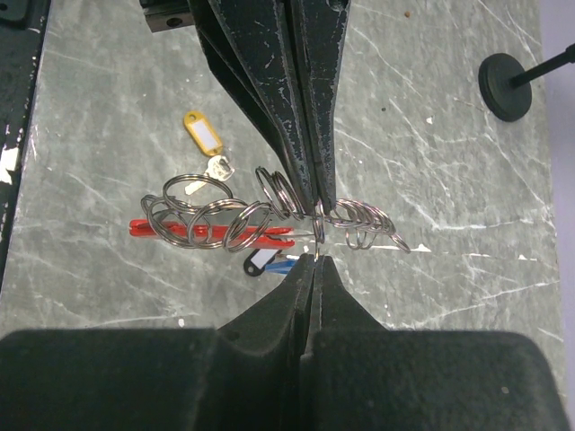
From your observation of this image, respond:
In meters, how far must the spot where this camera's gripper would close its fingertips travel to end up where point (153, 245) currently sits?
0.254

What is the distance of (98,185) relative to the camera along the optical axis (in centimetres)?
35.7

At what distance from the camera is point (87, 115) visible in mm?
362

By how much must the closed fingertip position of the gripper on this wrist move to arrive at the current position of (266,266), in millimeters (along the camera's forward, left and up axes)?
(253, 31, -34)

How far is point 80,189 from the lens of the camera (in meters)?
0.352

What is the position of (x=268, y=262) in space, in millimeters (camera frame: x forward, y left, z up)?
(401, 19, -48)

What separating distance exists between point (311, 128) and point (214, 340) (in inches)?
4.22

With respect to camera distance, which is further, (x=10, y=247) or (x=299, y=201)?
(x=10, y=247)

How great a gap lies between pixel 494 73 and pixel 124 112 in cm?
51.9

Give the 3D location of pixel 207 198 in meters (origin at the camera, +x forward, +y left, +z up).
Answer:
(0.390, 0.077, 0.016)

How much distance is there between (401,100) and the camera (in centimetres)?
50.3

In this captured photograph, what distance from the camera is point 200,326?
37.1 centimetres

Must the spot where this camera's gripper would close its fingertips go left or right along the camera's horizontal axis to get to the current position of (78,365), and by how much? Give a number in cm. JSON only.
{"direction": "left", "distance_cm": 2.8}

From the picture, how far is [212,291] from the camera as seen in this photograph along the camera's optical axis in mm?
380

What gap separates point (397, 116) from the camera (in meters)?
0.497

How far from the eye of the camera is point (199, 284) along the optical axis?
377 millimetres

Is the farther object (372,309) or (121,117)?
(372,309)

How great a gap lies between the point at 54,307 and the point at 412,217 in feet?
1.259

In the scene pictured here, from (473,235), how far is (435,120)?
170mm

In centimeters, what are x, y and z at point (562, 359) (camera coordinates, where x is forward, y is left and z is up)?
(55.7, -42.5, -22.4)

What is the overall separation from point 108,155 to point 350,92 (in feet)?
0.914

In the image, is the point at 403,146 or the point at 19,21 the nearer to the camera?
the point at 19,21

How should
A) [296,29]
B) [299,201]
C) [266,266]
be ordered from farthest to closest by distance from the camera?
[266,266] → [299,201] → [296,29]

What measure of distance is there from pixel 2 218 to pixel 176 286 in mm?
143

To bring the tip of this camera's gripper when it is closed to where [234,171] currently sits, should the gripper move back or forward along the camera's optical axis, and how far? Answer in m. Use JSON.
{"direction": "forward", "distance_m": 0.256}

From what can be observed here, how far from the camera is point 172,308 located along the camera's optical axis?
365 mm

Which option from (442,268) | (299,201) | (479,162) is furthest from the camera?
(479,162)
